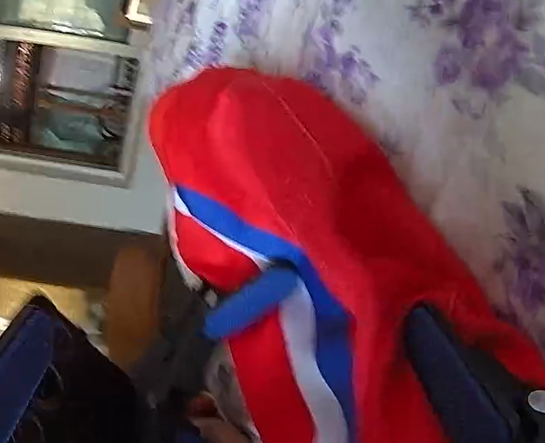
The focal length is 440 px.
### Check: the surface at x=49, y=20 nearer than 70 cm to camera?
No.

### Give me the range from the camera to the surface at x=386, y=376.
11.4 cm.

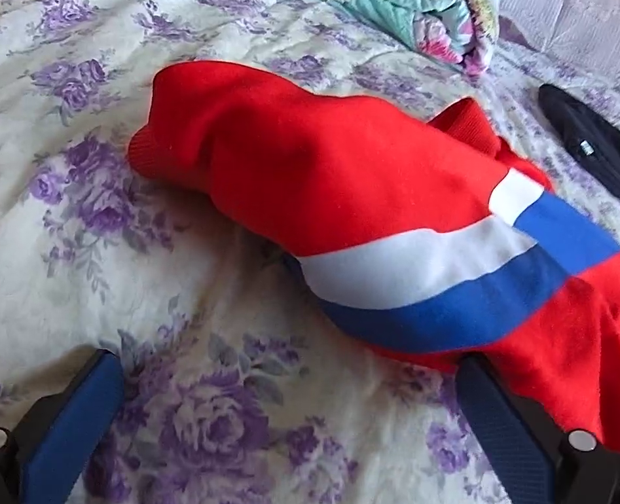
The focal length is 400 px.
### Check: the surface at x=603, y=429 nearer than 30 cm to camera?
Yes.

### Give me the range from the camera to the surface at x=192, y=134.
9.5 cm.

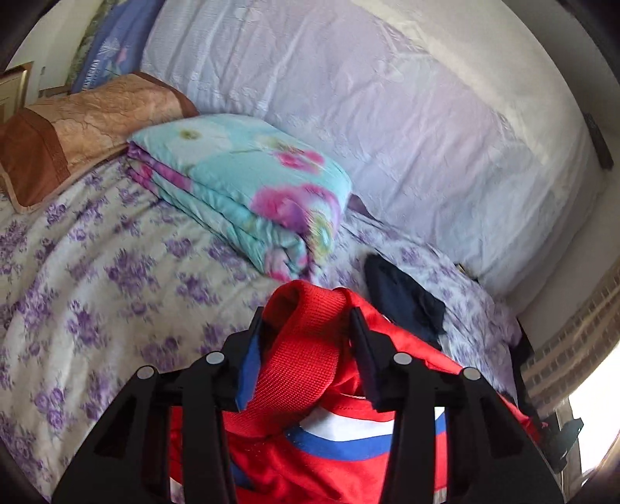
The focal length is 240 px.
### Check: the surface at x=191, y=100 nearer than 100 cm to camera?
Yes.

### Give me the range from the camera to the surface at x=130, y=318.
20.7 cm.

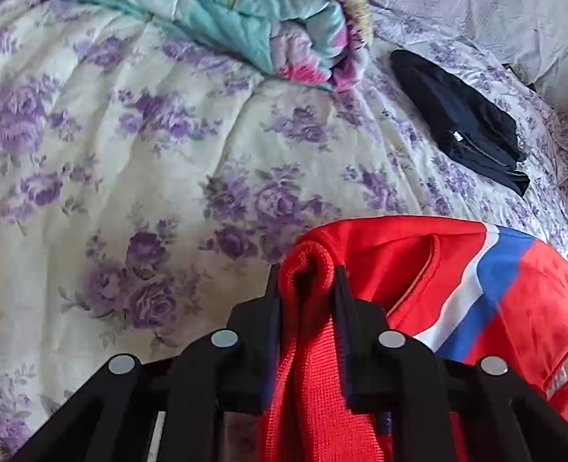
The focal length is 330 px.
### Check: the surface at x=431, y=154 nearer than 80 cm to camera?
Yes.

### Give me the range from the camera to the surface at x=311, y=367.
11.3 cm.

